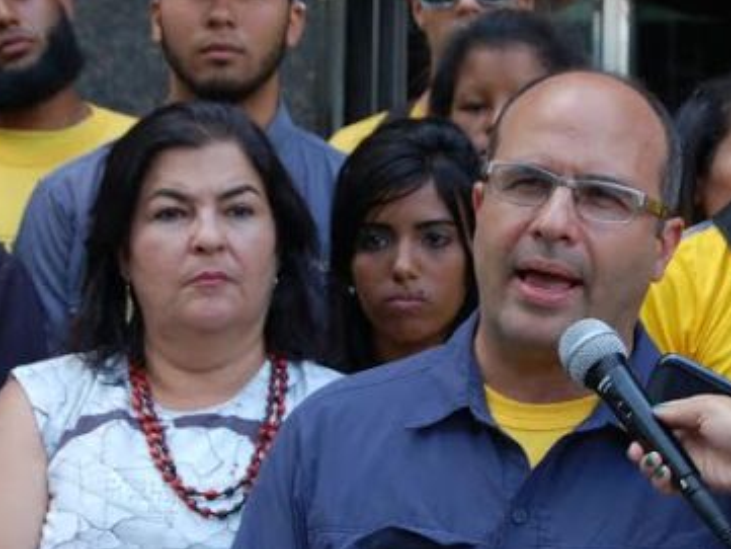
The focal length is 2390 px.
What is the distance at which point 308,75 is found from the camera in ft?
27.2

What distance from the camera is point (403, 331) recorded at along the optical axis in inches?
216

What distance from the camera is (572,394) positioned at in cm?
417

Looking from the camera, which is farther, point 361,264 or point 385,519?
point 361,264

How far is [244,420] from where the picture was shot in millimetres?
4748

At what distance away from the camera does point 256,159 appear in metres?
5.02

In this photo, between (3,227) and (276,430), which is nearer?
(276,430)

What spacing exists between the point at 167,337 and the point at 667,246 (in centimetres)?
107

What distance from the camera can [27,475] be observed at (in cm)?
456

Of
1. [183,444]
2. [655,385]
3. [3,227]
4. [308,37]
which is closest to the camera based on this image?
[655,385]

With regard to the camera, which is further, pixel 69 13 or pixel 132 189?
pixel 69 13

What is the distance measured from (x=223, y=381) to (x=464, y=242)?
0.93 metres

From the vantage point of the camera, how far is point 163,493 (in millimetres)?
4576

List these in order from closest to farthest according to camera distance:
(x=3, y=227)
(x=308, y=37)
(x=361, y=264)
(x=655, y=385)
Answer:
1. (x=655, y=385)
2. (x=361, y=264)
3. (x=3, y=227)
4. (x=308, y=37)

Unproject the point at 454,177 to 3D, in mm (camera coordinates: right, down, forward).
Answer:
(208, -226, 5570)

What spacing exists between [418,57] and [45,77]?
2009 mm

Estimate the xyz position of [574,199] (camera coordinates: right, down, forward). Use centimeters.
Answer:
(37, -13, 418)

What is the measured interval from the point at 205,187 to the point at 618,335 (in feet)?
3.72

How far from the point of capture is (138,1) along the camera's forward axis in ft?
27.2

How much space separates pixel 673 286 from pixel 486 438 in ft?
3.86

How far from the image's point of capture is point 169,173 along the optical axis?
494 centimetres

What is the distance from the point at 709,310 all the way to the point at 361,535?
1.37 m

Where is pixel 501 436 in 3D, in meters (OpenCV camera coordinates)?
(0.23, 0.28, 4.10)
